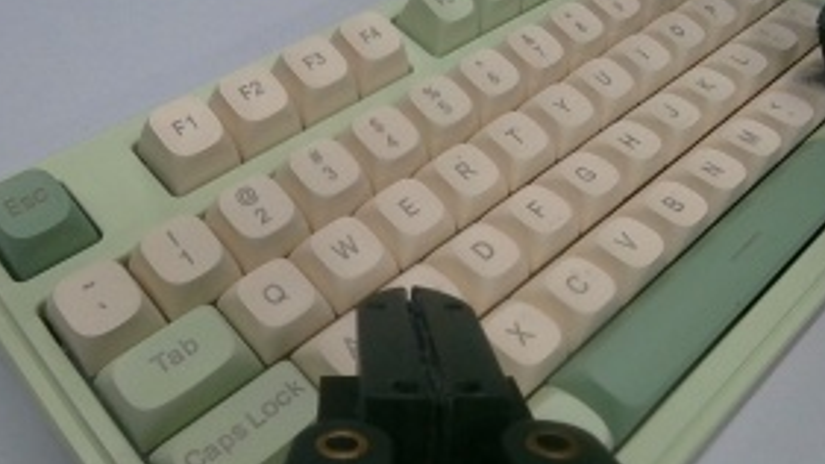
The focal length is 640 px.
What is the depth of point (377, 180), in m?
0.15
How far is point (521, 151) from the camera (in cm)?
15.7
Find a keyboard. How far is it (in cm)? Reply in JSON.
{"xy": [559, 142], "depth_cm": 16.4}
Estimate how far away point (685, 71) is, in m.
0.19
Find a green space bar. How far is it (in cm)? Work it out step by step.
Location: (618, 374)
Opposite edges: (691, 251), (747, 307)
Apparent span = √((747 - 691)² + (307 - 251)²) = 79 px
Real span ≈ 1.7 cm
Depth = focal length · real span / apparent span = 640 · 1.7 / 79 = 13.8 cm
